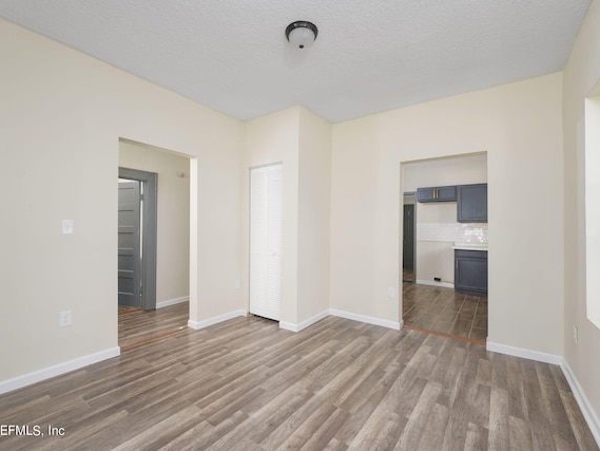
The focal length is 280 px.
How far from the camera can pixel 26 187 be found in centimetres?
210

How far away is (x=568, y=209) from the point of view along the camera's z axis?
101 inches

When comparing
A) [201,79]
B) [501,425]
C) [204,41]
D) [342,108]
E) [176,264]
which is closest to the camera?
[501,425]

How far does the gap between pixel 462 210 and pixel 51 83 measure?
21.6ft

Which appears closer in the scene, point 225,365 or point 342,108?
point 225,365

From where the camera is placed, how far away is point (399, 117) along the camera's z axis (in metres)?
3.63

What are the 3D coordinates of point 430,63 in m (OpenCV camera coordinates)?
(1.21, -1.50, 2.64)

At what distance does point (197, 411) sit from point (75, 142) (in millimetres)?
2462

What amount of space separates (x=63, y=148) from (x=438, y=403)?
366cm

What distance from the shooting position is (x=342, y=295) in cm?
405

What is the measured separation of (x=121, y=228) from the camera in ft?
14.3

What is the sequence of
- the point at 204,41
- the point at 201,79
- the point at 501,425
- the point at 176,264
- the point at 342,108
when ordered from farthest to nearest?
the point at 176,264
the point at 342,108
the point at 201,79
the point at 204,41
the point at 501,425

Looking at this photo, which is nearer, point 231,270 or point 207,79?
point 207,79

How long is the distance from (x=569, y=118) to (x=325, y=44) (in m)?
2.19

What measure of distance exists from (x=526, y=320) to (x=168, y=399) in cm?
338

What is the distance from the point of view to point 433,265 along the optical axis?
6628mm

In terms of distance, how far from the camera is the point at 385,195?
373cm

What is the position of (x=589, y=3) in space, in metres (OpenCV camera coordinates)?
(1.93, -1.48, 1.96)

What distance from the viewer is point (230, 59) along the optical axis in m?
2.53

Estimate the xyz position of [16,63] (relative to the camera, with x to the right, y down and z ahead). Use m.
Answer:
(-2.24, -1.27, 2.05)

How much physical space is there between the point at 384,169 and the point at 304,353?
2485 mm

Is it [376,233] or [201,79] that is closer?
[201,79]

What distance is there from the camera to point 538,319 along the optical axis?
284 cm
